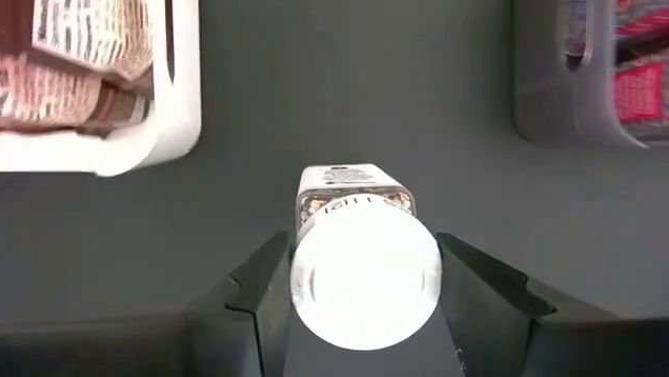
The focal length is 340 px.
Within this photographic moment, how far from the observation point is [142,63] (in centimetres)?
14.9

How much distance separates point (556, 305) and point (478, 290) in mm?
19

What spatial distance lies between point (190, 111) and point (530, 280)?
18.5 centimetres

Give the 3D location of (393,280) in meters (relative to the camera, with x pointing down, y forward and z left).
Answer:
(0.026, 0.097, -0.017)

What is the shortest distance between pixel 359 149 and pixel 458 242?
0.429ft

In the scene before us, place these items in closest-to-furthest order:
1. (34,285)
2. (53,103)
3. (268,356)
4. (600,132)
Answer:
1. (268,356)
2. (53,103)
3. (600,132)
4. (34,285)

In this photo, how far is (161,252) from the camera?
21.7 centimetres

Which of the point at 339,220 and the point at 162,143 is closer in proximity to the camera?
the point at 339,220

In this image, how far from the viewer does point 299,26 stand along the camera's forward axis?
0.703 feet

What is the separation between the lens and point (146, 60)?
0.491 ft

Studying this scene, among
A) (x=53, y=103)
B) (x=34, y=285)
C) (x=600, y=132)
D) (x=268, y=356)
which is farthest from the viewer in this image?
(x=34, y=285)

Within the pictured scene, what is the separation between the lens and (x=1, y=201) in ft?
0.67

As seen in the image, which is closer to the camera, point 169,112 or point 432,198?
point 169,112

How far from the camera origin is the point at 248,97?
0.21 metres

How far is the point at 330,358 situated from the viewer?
0.23 metres

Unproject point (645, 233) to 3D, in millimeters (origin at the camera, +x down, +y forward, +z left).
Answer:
(33, 249, -231)

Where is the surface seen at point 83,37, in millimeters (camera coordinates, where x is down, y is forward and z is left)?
(-51, 114, 85)

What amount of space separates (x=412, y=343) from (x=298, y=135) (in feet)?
0.54

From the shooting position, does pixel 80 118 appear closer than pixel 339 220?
No

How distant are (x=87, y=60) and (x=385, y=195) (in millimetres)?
115

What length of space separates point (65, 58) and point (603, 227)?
0.32 metres

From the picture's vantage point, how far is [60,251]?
0.21 m

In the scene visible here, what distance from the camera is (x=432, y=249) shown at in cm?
9.8
